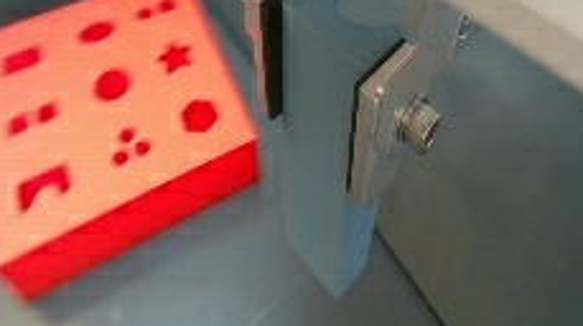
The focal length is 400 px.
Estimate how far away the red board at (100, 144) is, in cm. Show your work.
Real size ≈ 23.2 cm
Opposite edges: (44, 15), (142, 239)
Size in pixels = √((142 - 44)² + (239 - 15)²) = 244 px
Depth = focal length · real size / size in pixels = 400 · 23.2 / 244 = 38.0 cm
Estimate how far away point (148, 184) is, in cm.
34.4
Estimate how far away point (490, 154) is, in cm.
32.4
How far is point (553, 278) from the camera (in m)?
0.297
